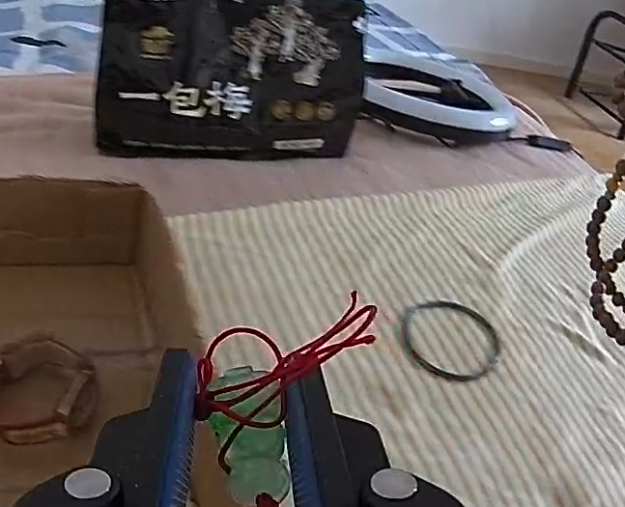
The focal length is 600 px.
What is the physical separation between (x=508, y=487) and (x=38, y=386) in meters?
0.260

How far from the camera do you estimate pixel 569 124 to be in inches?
72.01

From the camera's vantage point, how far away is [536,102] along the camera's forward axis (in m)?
1.923

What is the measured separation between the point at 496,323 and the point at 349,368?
12.6 centimetres

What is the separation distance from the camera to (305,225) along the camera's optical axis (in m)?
0.453

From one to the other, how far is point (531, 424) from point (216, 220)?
0.853ft

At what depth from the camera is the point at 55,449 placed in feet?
0.828

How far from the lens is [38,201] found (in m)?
0.323

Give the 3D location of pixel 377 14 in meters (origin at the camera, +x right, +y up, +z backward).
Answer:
(0.140, 0.477, -1.131)

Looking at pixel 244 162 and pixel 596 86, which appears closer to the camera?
pixel 244 162

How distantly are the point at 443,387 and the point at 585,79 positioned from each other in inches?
89.69

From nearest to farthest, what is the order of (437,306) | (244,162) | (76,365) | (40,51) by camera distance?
(76,365) → (437,306) → (244,162) → (40,51)

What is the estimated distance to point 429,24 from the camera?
194.7 cm

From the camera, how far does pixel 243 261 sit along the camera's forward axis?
404 mm

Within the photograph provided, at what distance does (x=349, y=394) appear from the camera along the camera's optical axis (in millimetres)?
334

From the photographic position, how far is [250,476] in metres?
0.108

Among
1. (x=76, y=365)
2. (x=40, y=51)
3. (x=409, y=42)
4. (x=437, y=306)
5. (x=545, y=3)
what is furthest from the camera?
(x=545, y=3)

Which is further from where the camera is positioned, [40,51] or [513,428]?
[40,51]

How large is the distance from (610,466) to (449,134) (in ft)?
1.314

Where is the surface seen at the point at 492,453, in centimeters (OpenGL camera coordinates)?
(10.6, -11.5, -32.2)

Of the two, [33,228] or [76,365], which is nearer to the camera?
[76,365]

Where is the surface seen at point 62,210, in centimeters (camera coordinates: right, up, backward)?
(-14.8, 2.5, -33.2)

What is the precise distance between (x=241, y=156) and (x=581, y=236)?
333 mm
